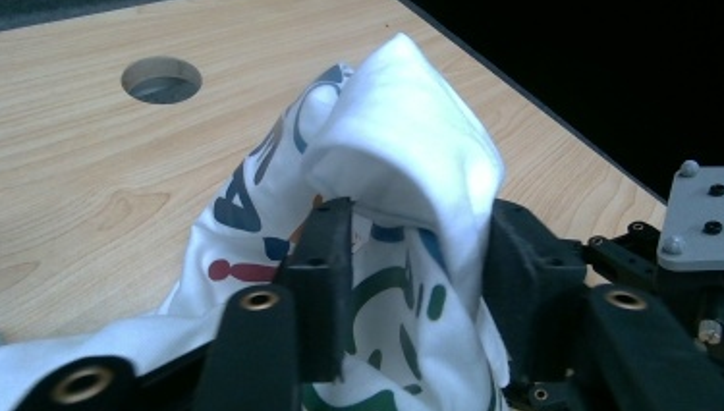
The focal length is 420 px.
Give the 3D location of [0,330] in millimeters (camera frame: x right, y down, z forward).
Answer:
(-155, 54, 183)

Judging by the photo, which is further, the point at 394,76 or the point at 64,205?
the point at 64,205

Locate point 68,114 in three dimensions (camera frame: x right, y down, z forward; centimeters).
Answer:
(-17.6, -5.5, 25.7)

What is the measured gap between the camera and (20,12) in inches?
46.69

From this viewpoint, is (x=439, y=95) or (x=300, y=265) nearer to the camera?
(x=300, y=265)

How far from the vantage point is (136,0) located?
132.6 centimetres

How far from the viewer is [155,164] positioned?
0.248 meters

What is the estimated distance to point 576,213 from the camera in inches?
11.77

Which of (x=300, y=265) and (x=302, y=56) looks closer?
(x=300, y=265)

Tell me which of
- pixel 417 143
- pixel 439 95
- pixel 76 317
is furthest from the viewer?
pixel 76 317

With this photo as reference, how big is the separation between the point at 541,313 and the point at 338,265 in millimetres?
38

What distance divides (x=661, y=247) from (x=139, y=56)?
1.062 feet

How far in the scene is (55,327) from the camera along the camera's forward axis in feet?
0.616

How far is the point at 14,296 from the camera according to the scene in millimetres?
192

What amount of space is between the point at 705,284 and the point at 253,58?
0.305 meters

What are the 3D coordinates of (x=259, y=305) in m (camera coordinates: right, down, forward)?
(-0.017, 0.017, 0.070)

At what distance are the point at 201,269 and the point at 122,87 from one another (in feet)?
0.517

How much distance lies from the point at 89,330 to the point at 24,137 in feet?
0.418

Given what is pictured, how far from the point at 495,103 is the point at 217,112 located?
0.739ft

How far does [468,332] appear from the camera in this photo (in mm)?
92

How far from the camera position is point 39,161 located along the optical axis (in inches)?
9.22

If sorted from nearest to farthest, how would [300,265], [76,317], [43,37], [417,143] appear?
1. [300,265]
2. [417,143]
3. [76,317]
4. [43,37]

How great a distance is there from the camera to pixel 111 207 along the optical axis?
227 millimetres
